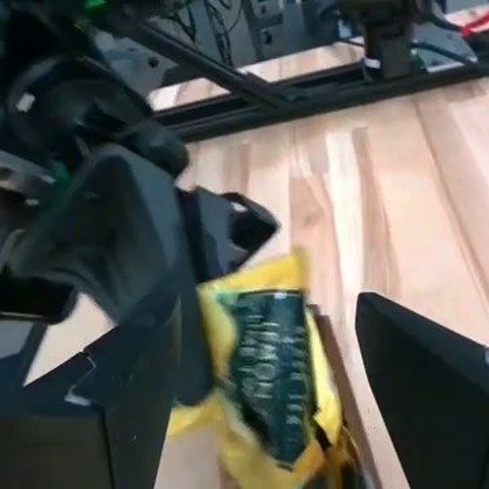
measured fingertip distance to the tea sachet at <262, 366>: 16 mm
